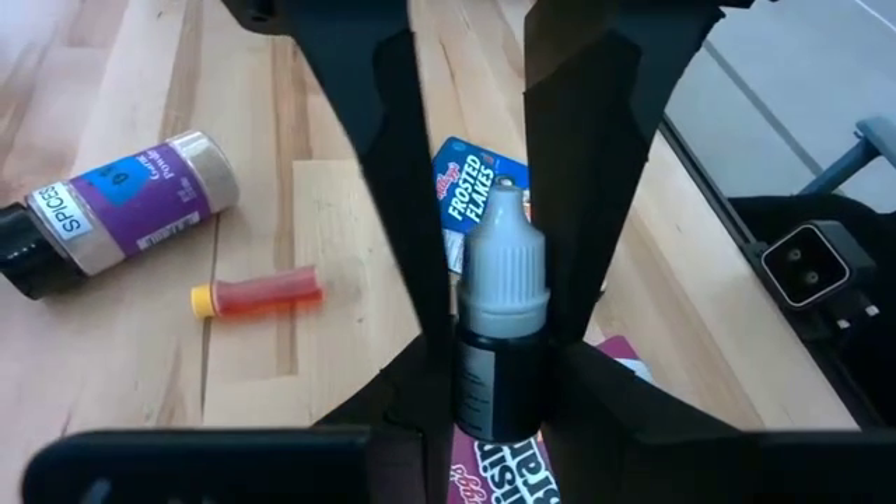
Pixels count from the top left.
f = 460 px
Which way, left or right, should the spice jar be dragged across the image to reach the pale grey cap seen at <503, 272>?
right
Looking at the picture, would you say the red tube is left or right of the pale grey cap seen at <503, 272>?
left
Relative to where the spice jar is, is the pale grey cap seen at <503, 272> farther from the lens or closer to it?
closer
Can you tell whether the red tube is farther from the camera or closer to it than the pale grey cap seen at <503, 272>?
farther
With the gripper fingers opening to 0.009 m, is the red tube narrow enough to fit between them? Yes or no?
no
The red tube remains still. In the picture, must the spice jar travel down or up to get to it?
down
